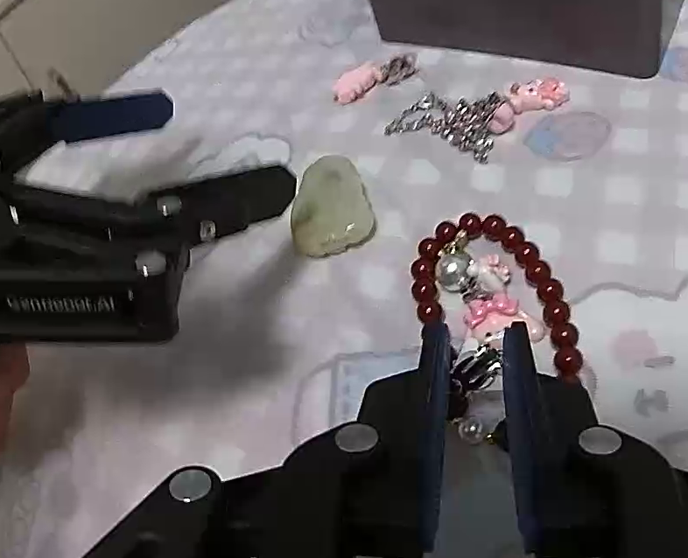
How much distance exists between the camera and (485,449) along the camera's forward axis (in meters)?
0.134

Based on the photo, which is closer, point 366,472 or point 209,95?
point 366,472

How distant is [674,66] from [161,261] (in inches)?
8.05

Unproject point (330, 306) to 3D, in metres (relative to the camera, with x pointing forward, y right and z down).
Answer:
(0.178, -0.005, 0.009)

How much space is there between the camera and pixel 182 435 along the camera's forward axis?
170 mm

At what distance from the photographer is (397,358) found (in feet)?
0.519

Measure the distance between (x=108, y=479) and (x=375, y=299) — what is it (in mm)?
117

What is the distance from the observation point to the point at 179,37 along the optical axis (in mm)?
363

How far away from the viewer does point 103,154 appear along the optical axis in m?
0.299

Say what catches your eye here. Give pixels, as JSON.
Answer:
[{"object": "red bead bracelet", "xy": [544, 285]}]

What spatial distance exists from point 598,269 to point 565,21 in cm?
10.7

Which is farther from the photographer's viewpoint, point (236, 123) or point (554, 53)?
point (236, 123)

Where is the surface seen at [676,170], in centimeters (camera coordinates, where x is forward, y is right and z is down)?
(15.5, 11.1, -3.5)

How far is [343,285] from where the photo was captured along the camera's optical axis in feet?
0.591

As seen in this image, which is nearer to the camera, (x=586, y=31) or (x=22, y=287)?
(x=22, y=287)

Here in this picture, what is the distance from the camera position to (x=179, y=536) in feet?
0.201

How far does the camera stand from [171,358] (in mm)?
191

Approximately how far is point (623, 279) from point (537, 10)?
0.119 metres
